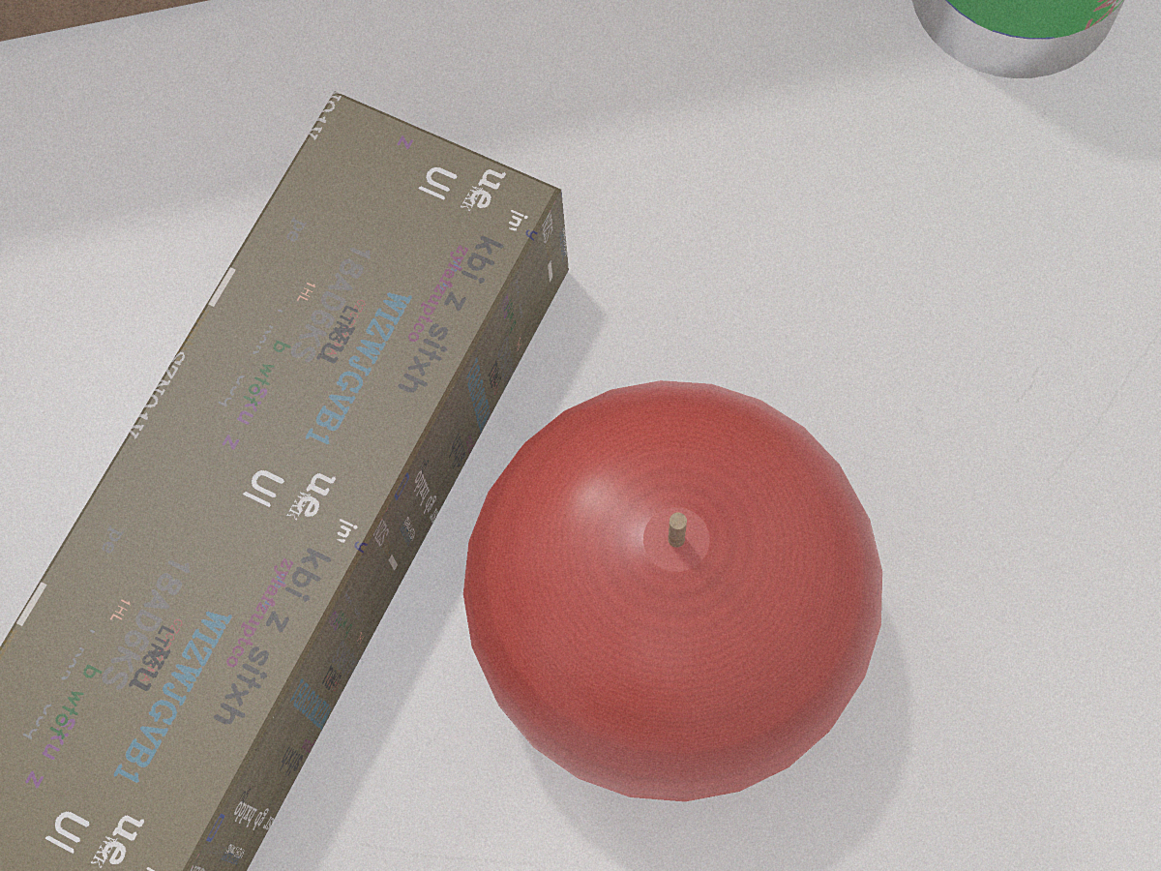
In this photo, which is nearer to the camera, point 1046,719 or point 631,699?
point 631,699

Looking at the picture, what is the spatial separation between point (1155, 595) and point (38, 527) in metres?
0.208

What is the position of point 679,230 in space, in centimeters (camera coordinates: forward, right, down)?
(33.8, 2.0, -4.1)

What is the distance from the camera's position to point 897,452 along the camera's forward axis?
0.323m

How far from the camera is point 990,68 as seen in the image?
345 millimetres

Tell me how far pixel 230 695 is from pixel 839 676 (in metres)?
0.097

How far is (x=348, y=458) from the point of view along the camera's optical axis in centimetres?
28.7

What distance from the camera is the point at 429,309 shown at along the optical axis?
0.295 meters

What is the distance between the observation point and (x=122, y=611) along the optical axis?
0.280m

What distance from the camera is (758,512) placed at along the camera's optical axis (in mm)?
256

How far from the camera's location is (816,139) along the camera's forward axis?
34.4cm

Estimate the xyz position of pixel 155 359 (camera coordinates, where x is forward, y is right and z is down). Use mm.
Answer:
(333, -83, -15)

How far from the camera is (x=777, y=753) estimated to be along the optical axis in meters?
0.264

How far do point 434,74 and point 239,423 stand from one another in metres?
0.099

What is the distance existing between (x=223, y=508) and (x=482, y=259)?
6.2cm

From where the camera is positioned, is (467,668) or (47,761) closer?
(47,761)

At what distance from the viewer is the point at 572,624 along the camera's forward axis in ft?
0.834

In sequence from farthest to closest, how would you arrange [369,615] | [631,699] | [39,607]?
[369,615], [39,607], [631,699]

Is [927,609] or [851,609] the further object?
[927,609]

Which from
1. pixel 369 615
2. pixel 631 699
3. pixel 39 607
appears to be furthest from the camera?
pixel 369 615

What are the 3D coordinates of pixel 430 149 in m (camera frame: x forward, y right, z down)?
(0.305, -0.027, -0.051)

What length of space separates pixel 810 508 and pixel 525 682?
5.1cm

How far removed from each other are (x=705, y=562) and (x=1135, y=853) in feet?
0.347
